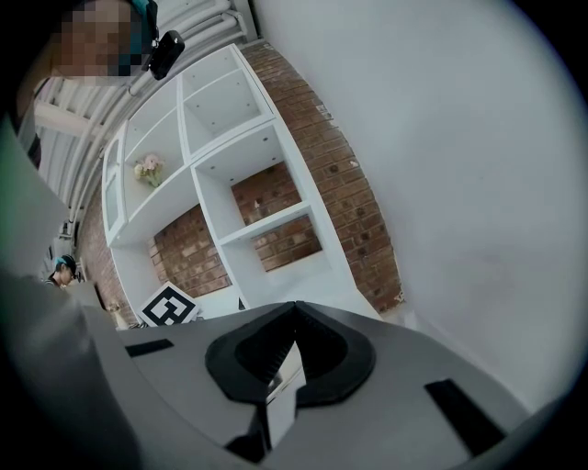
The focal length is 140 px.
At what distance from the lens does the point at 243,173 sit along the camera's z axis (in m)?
0.51

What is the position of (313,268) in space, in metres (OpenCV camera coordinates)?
(0.075, 0.144, 0.555)

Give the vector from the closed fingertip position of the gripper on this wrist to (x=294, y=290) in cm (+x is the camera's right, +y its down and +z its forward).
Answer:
(0.4, 14.3, 34.9)

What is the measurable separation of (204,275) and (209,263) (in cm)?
8.8

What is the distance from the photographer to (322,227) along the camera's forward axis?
325 millimetres

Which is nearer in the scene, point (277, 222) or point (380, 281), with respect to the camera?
point (277, 222)

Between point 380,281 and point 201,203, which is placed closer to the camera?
point 201,203

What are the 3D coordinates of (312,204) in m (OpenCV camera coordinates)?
(0.041, -0.069, 0.322)

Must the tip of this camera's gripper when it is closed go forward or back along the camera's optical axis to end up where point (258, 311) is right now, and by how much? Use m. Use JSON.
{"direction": "back", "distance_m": 0.023}

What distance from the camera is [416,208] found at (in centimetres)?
36.2

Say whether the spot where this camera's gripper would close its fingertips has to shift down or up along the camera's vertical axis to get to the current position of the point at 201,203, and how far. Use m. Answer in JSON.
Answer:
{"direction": "up", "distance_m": 0.136}

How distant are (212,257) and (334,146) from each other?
2.767ft

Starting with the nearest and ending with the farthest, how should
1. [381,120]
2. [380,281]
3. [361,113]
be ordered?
[381,120] → [361,113] → [380,281]

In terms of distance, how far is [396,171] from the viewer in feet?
1.26

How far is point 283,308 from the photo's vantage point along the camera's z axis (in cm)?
9.1

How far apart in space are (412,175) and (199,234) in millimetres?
951

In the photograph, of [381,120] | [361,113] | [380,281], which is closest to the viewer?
[381,120]

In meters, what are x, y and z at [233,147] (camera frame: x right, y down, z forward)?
(-0.175, -0.246, 0.340)

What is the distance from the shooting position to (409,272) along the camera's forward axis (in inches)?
20.26

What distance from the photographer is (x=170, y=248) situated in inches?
27.01

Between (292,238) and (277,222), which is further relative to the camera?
(292,238)

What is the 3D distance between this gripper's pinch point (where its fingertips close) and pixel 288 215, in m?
0.26

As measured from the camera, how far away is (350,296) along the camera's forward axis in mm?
317

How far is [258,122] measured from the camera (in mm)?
315

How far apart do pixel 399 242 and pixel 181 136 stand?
37.00 inches

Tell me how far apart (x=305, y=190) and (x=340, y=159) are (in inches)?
16.69

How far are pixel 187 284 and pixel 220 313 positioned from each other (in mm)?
316
